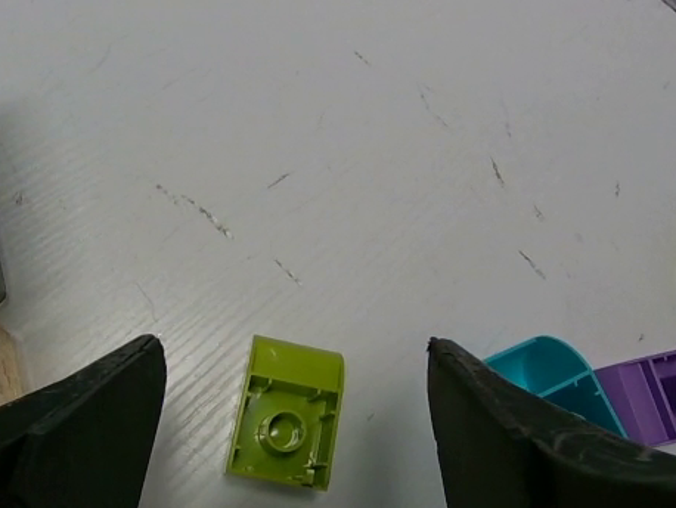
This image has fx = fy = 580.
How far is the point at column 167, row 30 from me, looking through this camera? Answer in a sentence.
The distance between the camera and the point at column 167, row 30 comes out to 24.9 centimeters.

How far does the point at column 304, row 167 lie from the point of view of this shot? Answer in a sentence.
Judging by eye, the point at column 304, row 167 is 23.9 centimeters from the camera.

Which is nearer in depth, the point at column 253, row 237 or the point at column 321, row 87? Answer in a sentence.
In the depth comparison of the point at column 253, row 237 and the point at column 321, row 87, the closer one is the point at column 253, row 237.

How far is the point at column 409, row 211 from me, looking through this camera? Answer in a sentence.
The distance from the camera to the point at column 409, row 211 is 24.3 centimeters.

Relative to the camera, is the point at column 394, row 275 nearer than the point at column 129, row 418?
no

